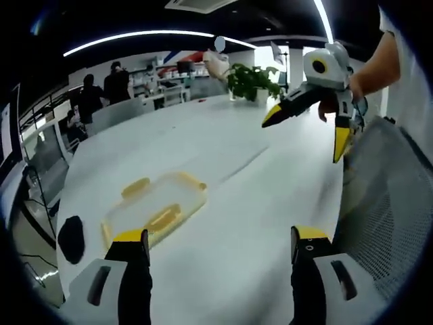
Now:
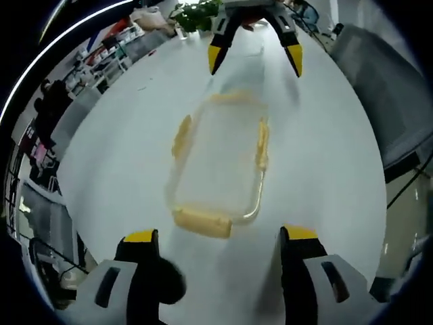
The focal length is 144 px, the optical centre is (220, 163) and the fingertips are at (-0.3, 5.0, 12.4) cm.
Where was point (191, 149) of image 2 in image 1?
[138, 201]
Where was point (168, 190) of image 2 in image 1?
[109, 214]
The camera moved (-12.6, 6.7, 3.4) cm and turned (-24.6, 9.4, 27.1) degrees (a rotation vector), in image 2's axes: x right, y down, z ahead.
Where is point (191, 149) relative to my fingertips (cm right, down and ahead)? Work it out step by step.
Same point in image 1: (138, 201)
Lens distortion: too large to triangulate
Depth by eye ≈ 19.7 cm
Right of the camera = (x - centre x) · depth / focal length = (191 - 220) · 19.7 / 144 = -4.0 cm
Down from the camera = (y - centre y) · depth / focal length = (149 - 163) · 19.7 / 144 = -1.9 cm
From the fingertips = (right, down, depth) - fingertips = (-4.0, -1.9, 19.7) - (-0.3, 5.0, 12.4) = (-3.7, -6.9, 7.3) cm
Would closing now pinch that exact spot? no
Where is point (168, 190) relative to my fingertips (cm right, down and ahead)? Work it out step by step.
Same point in image 1: (109, 214)
Lens distortion: too large to triangulate
Depth by eye ≈ 17.6 cm
Right of the camera ≈ -6.7 cm
Down from the camera ≈ 3.5 cm
From the fingertips = (right, down, depth) - fingertips = (-6.7, 3.5, 17.6) - (-0.3, 5.0, 12.4) = (-6.4, -1.5, 5.2) cm
Would closing now pinch that exact spot? no
